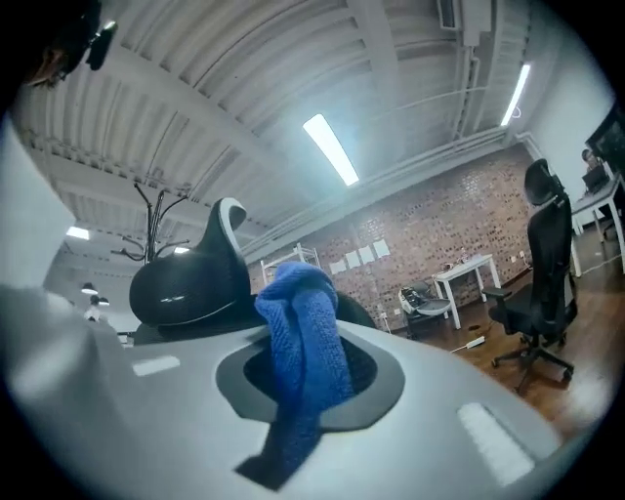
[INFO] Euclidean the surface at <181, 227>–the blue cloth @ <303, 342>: 3.83 metres
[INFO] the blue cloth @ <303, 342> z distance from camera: 0.08 metres
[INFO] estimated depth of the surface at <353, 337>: 0.08 metres
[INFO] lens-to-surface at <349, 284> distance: 2.65 metres
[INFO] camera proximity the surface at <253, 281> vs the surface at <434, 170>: the surface at <434, 170>
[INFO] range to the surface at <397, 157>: 2.13 metres
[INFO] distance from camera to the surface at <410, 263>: 2.20 metres
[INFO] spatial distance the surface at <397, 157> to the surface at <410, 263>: 1.84 metres
